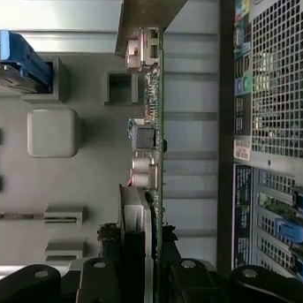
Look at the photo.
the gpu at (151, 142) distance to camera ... 14.9 centimeters
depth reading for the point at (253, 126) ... 30.1 centimeters
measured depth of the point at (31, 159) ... 33.3 centimeters
